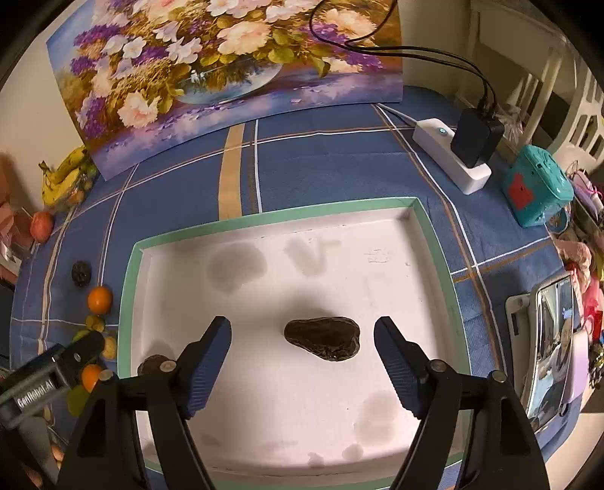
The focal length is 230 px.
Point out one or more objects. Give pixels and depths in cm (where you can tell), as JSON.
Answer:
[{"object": "phone", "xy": [547, 347]}, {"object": "flower painting", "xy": [227, 75], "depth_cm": 24.8}, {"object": "teal toy", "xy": [535, 187]}]

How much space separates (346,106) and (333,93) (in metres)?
0.031

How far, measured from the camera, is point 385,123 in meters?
0.280

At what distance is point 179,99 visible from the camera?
259 millimetres

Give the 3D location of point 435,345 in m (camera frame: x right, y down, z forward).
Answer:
(0.111, 0.071, 0.157)

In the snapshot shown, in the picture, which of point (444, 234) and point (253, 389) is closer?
point (253, 389)

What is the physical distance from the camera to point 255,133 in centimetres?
29.4

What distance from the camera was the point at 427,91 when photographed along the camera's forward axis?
33.4cm

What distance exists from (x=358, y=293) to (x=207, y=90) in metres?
0.347

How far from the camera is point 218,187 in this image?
0.812 ft

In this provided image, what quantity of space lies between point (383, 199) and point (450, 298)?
101 millimetres

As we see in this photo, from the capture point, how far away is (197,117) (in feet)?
0.955

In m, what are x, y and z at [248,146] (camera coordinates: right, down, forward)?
(-0.070, -0.151, 0.279)

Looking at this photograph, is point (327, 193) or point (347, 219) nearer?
point (347, 219)

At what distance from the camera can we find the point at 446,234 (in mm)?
195

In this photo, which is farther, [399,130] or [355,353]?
[399,130]

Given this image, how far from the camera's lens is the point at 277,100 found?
0.293 metres

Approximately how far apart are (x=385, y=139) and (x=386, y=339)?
270 mm
